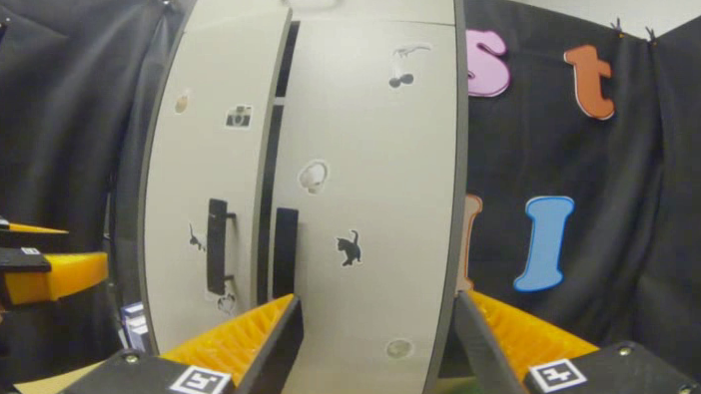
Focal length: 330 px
From where this photo was taken, how far away is pixel (319, 327)?
1: 44 centimetres
2: 21 centimetres
1: 44 centimetres
Next: depth of pixel (349, 380) minus depth of pixel (254, 321).
1: 112 centimetres
2: 31 centimetres
3: 73 centimetres
4: 47 centimetres
2: 31 centimetres
At what distance from the camera does pixel (340, 96) appear?
1: 16 centimetres
2: 43 centimetres
3: 27 centimetres
2: 43 centimetres
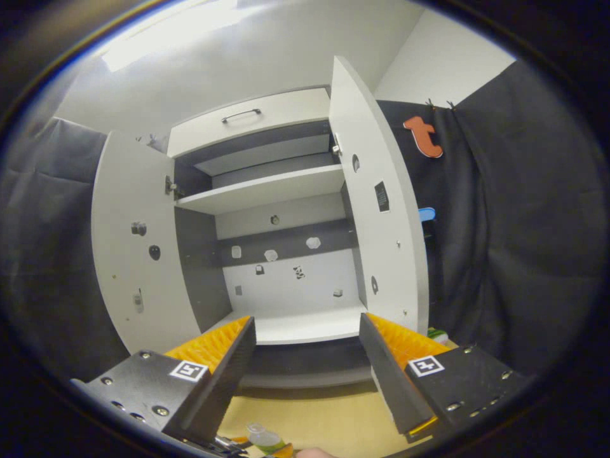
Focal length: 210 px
From where this photo was taken, how far away is pixel (248, 167)?
1: 73 centimetres
2: 125 centimetres
1: 73 centimetres
Next: depth of pixel (276, 276) minus depth of pixel (418, 368).
1: 67 centimetres
2: 20 centimetres
3: 124 centimetres
4: 37 centimetres
1: 67 centimetres
At what distance from the camera does pixel (411, 190) appear?
1: 19 centimetres
2: 35 centimetres
1: 19 centimetres
